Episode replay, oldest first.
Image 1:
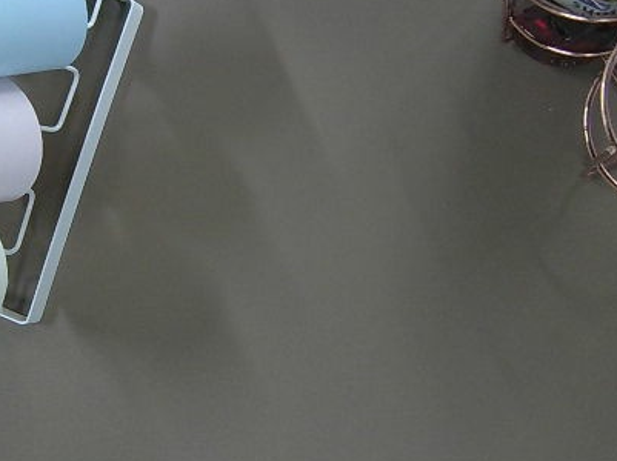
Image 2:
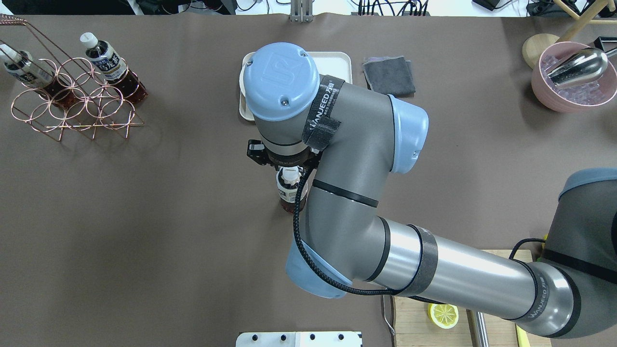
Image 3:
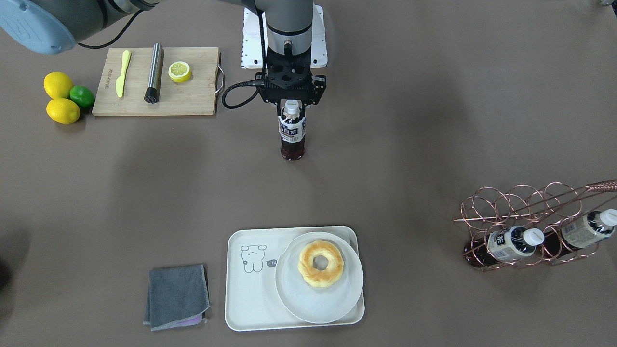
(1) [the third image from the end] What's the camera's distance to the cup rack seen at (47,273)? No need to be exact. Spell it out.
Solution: forty-eight centimetres
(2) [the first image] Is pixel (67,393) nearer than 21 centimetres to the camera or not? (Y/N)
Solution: N
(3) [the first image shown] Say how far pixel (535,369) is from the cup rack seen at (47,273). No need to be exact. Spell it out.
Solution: thirty-two centimetres
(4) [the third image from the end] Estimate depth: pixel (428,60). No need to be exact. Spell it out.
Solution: forty-three centimetres
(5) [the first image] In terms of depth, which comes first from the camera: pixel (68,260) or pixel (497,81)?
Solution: pixel (497,81)
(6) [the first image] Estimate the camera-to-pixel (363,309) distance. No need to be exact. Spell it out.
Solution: forty-three centimetres
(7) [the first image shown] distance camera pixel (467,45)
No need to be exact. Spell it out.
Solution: forty-two centimetres
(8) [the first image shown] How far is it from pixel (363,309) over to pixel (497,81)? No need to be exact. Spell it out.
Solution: sixteen centimetres
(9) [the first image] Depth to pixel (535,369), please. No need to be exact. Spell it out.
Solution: forty-one centimetres
